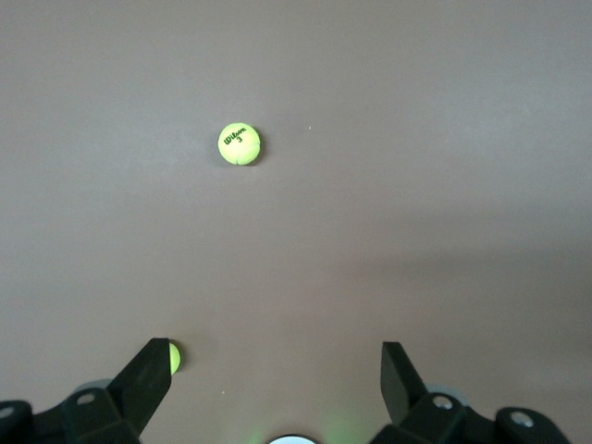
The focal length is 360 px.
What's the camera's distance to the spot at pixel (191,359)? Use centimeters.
69.3
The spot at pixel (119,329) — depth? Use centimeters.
68.7
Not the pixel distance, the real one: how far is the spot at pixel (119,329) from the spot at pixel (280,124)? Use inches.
19.5
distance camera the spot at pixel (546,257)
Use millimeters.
653
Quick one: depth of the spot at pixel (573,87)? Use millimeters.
612
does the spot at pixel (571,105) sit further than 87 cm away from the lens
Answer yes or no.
no
